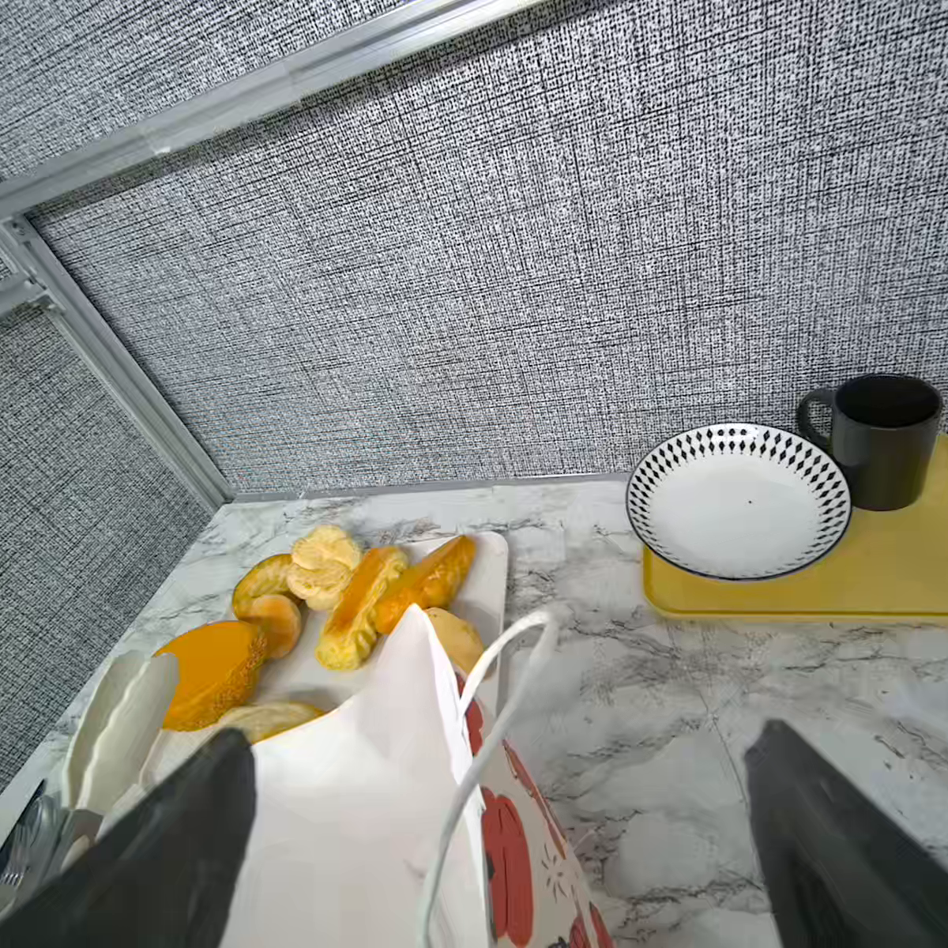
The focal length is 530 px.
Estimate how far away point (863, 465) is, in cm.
50.3
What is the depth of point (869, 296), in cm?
50.4
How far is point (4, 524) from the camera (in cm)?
64.9
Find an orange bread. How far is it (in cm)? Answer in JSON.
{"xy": [430, 584], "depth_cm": 57.1}
